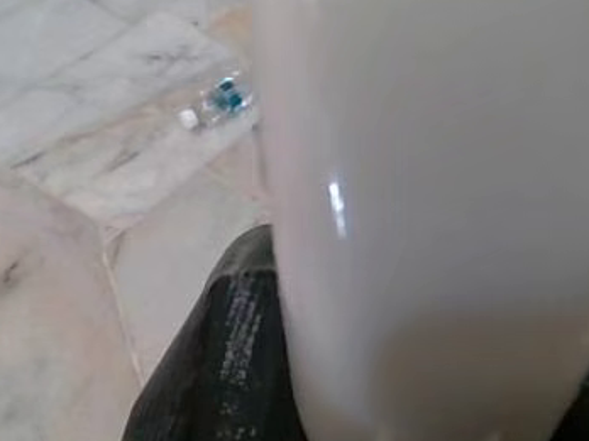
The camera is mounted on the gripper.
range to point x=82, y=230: 93.8 centimeters
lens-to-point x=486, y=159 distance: 6.2 centimeters
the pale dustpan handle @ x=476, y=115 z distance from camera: 6.1 centimeters
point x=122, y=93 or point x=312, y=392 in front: point x=312, y=392
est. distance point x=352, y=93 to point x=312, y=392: 2.7 centimeters
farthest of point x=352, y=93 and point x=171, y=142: point x=171, y=142
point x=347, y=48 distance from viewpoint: 6.2 centimeters
